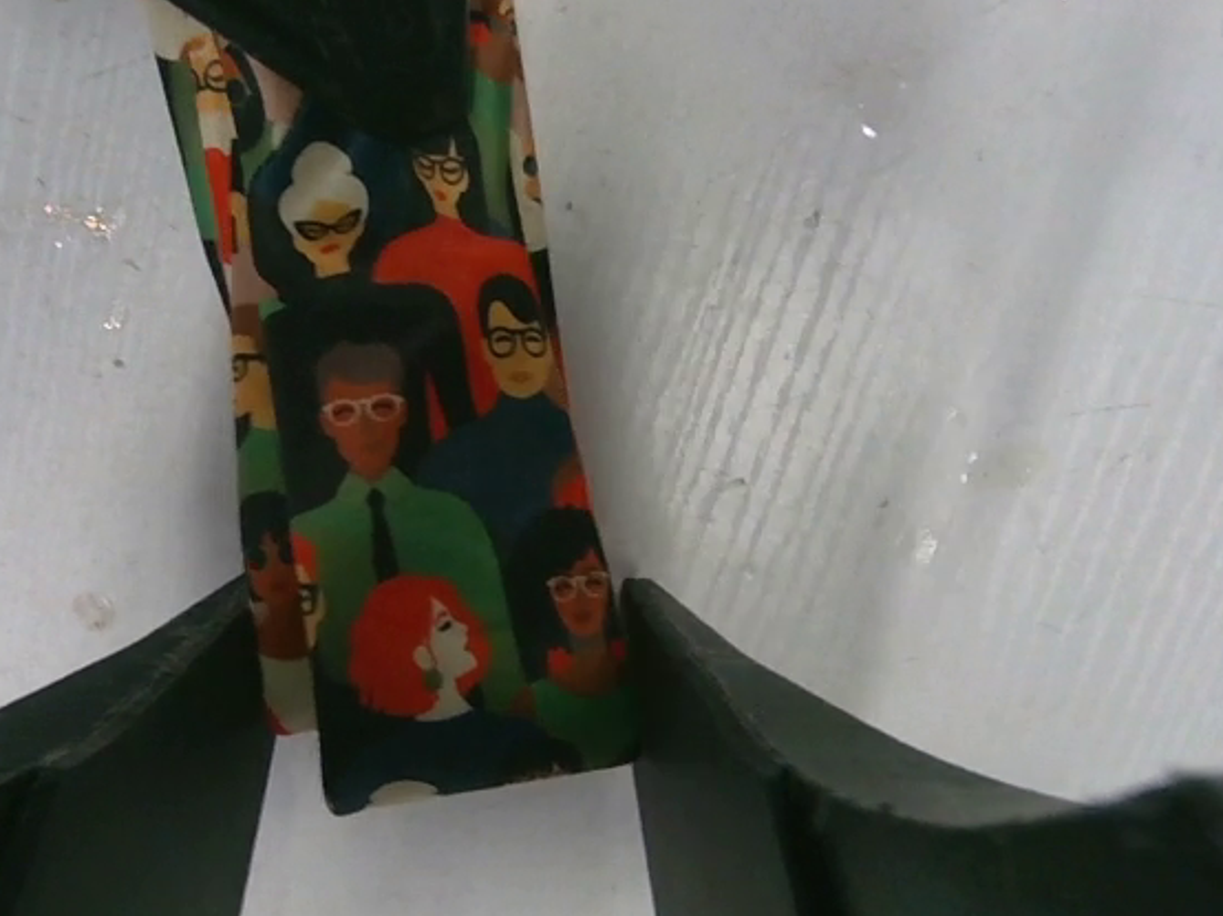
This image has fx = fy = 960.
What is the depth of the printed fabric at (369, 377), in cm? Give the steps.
True span ≈ 4.2 cm
Opposite edges: (235, 401), (558, 344)
Span in pixels = √((558 - 235)² + (401 - 344)²) = 328 px
Distance = focal length × true span / span in pixels = 960 × 4.2 / 328 = 12.3 cm
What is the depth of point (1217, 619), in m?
0.151
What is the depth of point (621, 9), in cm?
13.2
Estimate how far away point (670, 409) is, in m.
0.145
